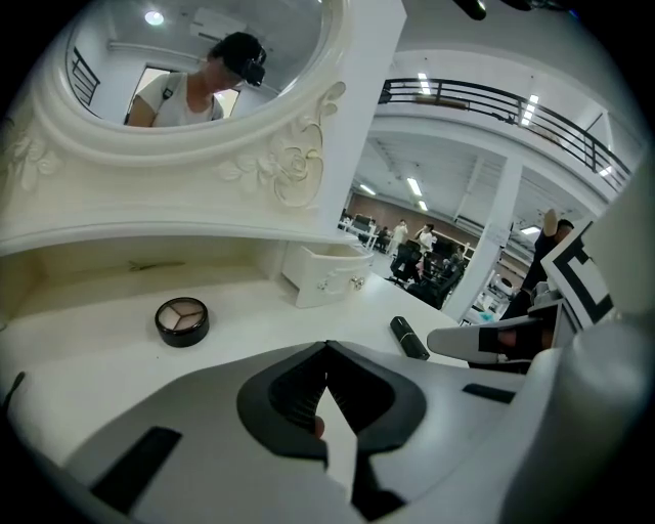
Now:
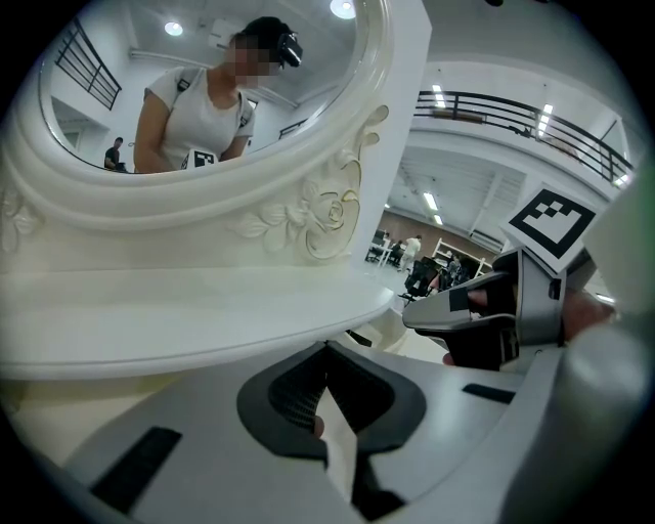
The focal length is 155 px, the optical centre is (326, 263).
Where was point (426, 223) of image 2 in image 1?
[411, 209]
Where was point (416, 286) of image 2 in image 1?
[401, 268]
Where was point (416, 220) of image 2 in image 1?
[401, 206]
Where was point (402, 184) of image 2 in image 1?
[387, 170]
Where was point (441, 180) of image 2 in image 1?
[425, 166]
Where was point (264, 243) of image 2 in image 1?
[239, 186]
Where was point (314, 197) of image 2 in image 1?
[280, 151]
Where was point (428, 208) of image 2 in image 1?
[412, 194]
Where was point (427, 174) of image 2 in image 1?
[410, 160]
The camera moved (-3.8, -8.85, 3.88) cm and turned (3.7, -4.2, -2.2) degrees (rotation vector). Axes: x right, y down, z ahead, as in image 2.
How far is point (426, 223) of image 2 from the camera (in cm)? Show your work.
Match in image 1: (411, 209)
Lens distortion: too large to triangulate
Depth by eye ≈ 404.9 cm
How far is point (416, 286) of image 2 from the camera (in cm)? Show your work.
Match in image 1: (401, 268)
Lens distortion: too large to triangulate
Depth by eye ≈ 301.4 cm
